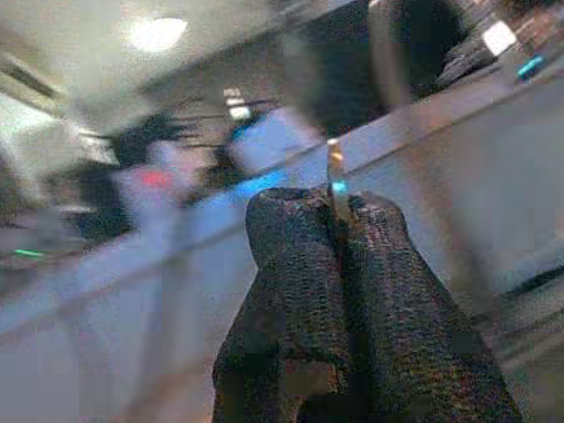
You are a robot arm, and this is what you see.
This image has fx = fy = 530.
What's the distance from my viewpoint to the spot at pixel (x=397, y=185)? In cm, please. Just the number.

53.2

How far is the spot at pixel (x=273, y=192) from me, looking through this camera? In cm, please. Just the number.

9.7

Is the spot at pixel (x=536, y=113) or the spot at pixel (x=358, y=370) the nearer one?

spot at pixel (x=358, y=370)

What is the distance between the spot at pixel (x=177, y=246) and the spot at pixel (x=485, y=4), measured point to point? In cm, please. Just the number.

34.1

